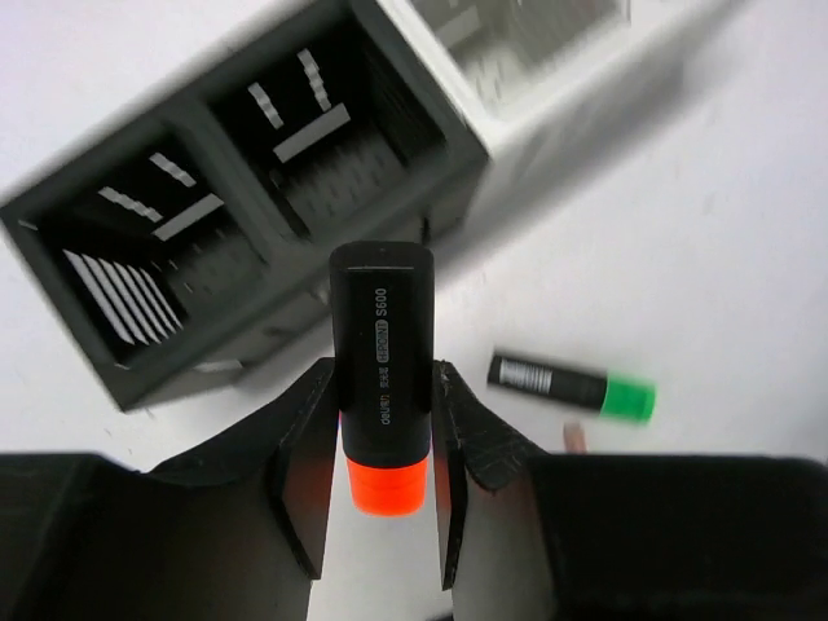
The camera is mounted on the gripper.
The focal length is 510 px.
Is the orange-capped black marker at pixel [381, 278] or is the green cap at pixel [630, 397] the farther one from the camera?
The green cap.
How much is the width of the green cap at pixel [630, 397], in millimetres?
About 31 mm.
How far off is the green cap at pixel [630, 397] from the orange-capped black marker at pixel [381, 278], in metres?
About 0.252 m.
